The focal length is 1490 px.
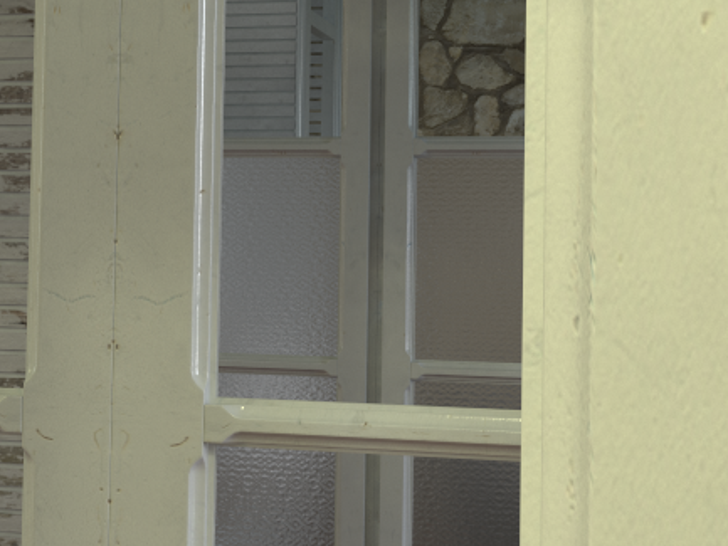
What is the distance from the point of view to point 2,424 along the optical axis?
1.30m

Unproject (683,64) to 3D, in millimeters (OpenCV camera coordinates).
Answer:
(73, -48, 342)

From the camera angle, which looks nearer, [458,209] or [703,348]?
[703,348]

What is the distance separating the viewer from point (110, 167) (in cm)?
127

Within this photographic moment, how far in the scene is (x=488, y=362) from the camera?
274cm

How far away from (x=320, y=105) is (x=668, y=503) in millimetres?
2490

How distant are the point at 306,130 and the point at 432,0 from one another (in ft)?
1.11

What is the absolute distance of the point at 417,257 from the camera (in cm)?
277

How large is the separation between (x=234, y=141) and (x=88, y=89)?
1.55 meters

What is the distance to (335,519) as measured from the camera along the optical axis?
2.80 metres

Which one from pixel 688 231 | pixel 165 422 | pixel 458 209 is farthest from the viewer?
pixel 458 209

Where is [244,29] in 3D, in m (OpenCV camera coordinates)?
(-0.23, -0.47, 2.83)

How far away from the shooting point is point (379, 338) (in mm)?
2792

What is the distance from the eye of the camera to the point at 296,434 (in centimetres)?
124

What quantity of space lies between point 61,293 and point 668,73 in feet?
3.28

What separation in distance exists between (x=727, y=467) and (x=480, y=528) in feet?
8.03

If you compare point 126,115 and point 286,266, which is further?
point 286,266

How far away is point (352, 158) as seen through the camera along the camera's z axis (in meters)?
2.77

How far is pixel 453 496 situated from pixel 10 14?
1.28 metres

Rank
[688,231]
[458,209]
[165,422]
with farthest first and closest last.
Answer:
1. [458,209]
2. [165,422]
3. [688,231]

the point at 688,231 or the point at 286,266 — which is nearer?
the point at 688,231

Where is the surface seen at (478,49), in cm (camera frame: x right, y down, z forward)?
(21, -41, 274)

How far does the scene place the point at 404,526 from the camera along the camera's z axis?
2767mm
